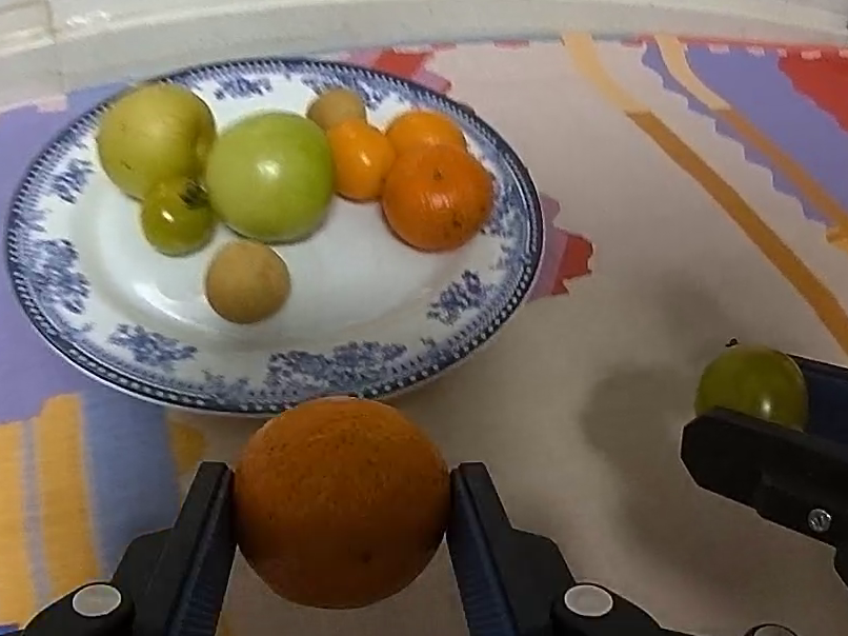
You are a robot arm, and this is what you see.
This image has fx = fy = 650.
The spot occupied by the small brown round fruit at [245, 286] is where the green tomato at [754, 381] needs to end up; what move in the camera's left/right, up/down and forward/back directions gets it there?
4.8 inches left, then 0.9 inches up, then 3.4 inches forward
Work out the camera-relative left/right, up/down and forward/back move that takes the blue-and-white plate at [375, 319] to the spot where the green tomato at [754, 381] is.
3.1 inches right, then 0.5 inches down, then 4.0 inches back
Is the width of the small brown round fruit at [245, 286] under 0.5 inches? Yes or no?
no
